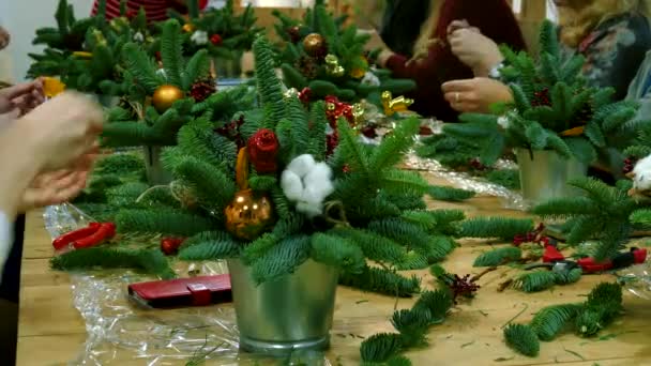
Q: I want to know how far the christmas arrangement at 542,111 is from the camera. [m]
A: Its depth is about 2.32 m.
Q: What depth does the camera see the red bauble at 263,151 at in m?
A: Close to 1.64 m.
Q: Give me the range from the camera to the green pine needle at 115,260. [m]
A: I'd estimate 2.04 m.
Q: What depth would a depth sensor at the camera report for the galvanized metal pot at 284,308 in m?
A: Looks like 1.68 m.
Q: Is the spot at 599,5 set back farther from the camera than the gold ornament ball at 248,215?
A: Yep.
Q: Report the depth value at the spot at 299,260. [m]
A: About 1.63 m from the camera.
